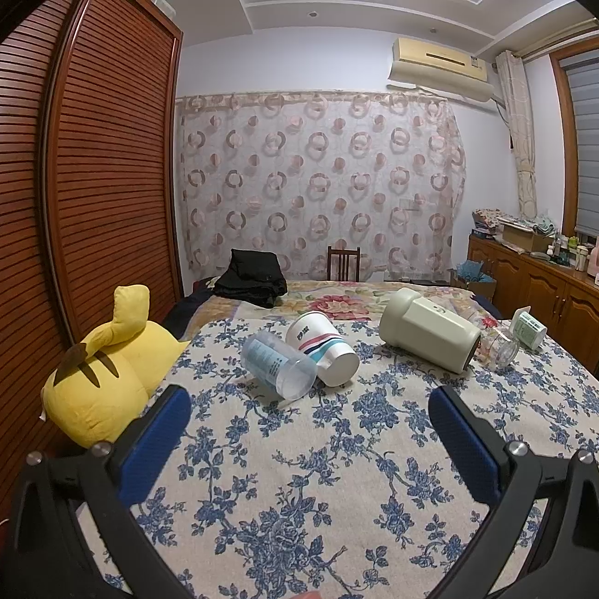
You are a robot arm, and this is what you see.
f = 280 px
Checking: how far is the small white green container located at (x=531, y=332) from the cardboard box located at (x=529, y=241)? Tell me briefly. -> Around 59.2 inches.
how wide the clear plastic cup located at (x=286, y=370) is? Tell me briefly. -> About 2.0 inches.
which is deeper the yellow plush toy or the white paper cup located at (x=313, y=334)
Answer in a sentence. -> I think the yellow plush toy.
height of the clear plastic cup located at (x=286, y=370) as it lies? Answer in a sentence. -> I'd say 2.1 inches.
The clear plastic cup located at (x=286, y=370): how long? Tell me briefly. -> 3.8 inches end to end.
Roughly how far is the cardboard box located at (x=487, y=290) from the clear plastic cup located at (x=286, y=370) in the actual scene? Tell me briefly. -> roughly 77.0 inches
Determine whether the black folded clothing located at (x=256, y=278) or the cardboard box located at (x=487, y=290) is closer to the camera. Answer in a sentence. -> I'd say the black folded clothing.
